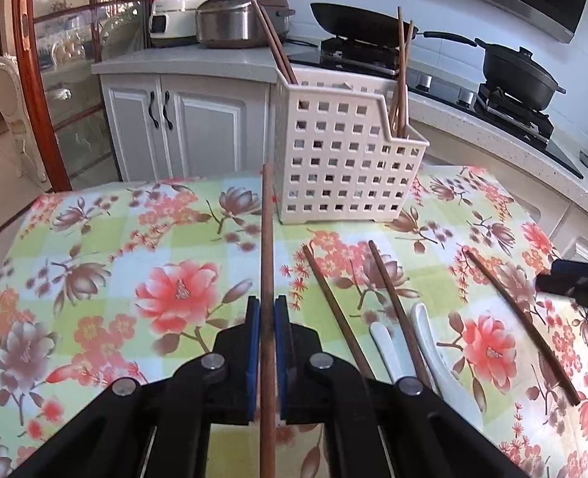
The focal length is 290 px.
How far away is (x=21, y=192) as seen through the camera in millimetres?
1383

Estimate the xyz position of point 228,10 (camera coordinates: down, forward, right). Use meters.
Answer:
(-0.694, 0.651, -0.179)

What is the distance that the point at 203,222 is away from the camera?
0.293m

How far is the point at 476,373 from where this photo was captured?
195 millimetres

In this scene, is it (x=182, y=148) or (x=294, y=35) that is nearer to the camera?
(x=182, y=148)

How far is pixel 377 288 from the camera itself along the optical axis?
0.255 meters

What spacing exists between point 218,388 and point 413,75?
0.867 meters

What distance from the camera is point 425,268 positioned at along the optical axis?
0.279 meters

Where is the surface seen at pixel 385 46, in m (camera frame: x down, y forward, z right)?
(-0.494, 0.598, 0.251)

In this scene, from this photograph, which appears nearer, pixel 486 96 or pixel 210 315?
pixel 210 315

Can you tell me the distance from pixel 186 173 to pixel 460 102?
32.88 inches

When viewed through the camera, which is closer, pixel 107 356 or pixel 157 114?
pixel 107 356

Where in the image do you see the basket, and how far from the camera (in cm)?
(343,152), 24.9 cm

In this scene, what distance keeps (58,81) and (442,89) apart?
53.24 inches

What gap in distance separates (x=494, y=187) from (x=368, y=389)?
543 millimetres

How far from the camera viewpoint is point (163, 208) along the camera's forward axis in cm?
30.4

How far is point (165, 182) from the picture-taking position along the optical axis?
341mm

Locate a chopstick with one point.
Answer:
(267,255)

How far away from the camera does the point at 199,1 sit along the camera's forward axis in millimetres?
786
